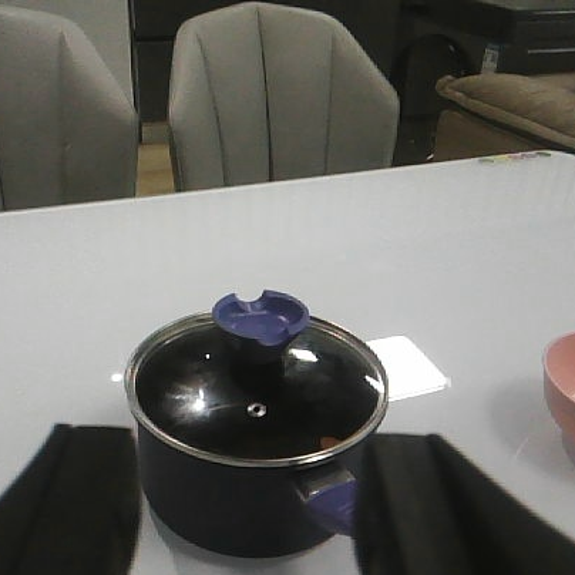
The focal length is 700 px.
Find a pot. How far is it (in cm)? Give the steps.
Pixel: (256, 397)
Edges: (242, 301), (284, 554)
Apparent size = √((284 - 242)² + (554 - 301)²) = 256 px
True size ≈ 16.0 cm
Distance from the camera = focal length × true size / apparent size = 700 × 16.0 / 256 = 43.8 cm
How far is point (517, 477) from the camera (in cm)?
50.5
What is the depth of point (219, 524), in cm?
42.4
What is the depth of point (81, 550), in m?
0.089
